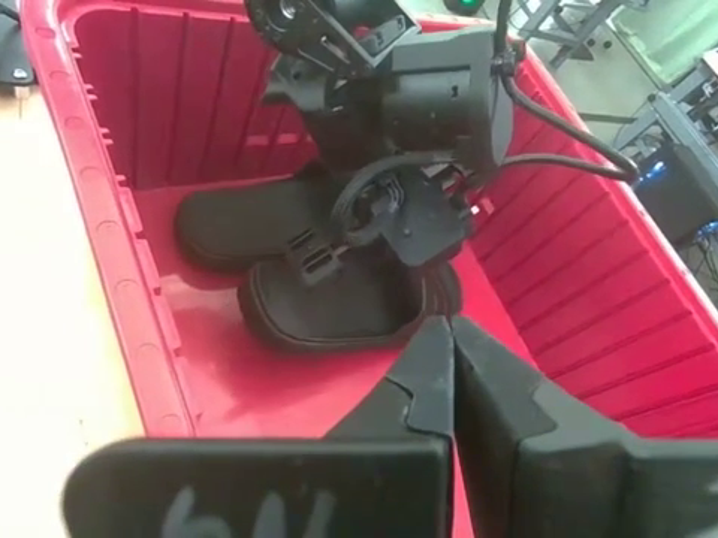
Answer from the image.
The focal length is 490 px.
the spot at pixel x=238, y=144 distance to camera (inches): 18.9
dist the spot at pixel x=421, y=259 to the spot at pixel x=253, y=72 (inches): 8.5
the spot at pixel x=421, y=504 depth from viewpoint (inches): 1.4
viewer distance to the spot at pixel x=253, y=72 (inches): 16.2
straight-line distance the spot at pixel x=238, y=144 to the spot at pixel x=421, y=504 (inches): 19.0
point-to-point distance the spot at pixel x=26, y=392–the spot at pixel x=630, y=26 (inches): 176.4
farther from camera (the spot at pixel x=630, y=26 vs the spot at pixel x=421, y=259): spot at pixel x=630, y=26
